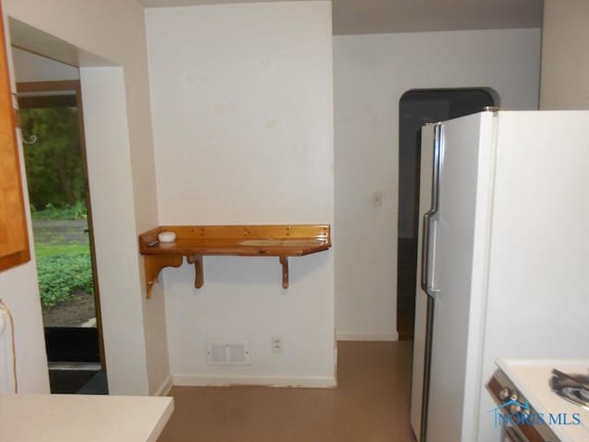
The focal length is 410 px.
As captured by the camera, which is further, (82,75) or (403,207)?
(403,207)

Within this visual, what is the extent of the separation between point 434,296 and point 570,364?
21.5 inches

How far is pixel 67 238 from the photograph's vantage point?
302 cm

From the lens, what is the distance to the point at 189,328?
8.92ft

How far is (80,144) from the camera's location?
2.80m

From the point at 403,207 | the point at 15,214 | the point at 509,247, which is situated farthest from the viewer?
the point at 403,207

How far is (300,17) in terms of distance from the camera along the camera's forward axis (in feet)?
7.74

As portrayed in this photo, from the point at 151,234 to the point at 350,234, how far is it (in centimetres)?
150

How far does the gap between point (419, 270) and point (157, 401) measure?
1402 millimetres

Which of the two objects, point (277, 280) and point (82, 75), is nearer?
point (82, 75)

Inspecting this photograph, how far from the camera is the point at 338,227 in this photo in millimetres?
3226

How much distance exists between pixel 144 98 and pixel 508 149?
196cm

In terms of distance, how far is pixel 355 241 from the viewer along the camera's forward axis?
3.24 metres

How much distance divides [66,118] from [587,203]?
9.80ft

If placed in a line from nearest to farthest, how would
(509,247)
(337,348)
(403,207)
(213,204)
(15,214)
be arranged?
(15,214)
(509,247)
(213,204)
(337,348)
(403,207)

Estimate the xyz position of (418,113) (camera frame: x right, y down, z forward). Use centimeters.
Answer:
(134, -115, 447)

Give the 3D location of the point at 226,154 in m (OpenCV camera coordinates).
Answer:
(-0.41, -0.41, 2.52)

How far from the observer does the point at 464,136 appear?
1.49 m

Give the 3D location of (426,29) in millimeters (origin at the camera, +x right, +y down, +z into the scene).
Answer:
(918, -1328, 2874)

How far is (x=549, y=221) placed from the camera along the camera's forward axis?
1379mm

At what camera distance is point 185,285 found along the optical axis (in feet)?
8.81

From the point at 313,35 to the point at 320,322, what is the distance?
1722mm

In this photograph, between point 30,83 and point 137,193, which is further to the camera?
point 30,83
